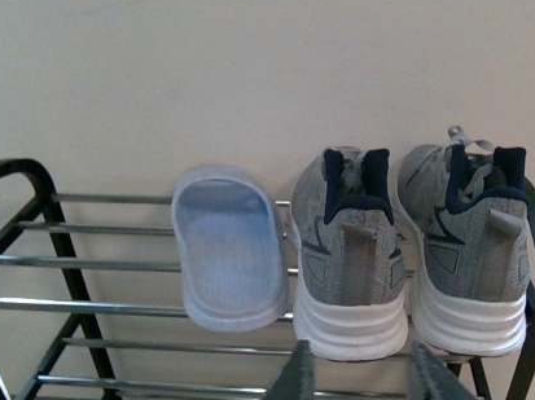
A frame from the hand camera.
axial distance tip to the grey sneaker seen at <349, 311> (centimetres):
17.9
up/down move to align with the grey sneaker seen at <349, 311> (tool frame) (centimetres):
down 12.8
